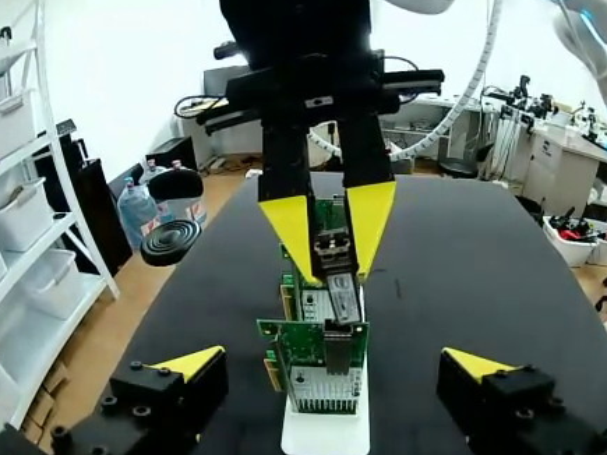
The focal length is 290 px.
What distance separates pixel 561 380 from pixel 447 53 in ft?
9.838

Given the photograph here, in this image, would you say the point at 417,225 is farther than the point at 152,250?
No

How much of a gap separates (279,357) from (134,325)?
1464 mm

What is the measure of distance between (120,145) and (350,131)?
2.446 m

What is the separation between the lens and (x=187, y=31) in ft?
7.928

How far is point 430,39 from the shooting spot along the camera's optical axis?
7.323 ft

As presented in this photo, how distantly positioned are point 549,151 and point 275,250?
6.447 feet

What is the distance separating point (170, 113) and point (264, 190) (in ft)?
9.542

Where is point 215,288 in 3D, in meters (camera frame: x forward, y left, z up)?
(0.409, 0.129, -0.087)

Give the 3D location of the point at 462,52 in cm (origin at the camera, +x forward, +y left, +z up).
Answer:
(220.4, -150.4, 177.0)

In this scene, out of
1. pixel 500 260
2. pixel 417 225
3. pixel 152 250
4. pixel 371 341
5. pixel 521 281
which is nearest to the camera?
pixel 371 341

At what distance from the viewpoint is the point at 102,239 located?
5.062 feet

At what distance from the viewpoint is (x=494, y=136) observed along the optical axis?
213.3cm

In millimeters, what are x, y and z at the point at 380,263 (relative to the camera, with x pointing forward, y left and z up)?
(431, -116, -54)

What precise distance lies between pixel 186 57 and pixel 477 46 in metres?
2.951

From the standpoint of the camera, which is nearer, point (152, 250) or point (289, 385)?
point (289, 385)

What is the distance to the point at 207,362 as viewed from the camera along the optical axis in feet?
0.299

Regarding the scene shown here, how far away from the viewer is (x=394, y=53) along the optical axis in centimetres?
239.7

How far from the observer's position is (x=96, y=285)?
128.9cm

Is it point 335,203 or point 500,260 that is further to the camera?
point 500,260

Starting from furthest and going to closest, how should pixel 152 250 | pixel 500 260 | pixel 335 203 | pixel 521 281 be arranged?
1. pixel 152 250
2. pixel 500 260
3. pixel 521 281
4. pixel 335 203

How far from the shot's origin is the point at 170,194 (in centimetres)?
135.1

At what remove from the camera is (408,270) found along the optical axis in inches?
16.23
